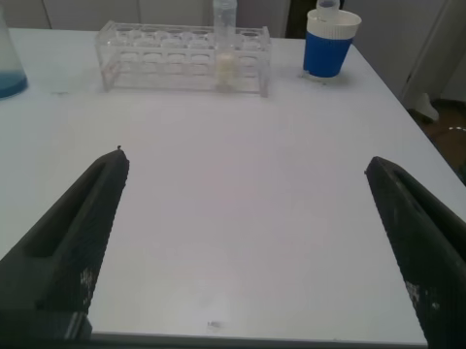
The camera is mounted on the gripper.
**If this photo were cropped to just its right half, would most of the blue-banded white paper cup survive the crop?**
yes

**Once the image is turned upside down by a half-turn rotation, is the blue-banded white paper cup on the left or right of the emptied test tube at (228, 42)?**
left

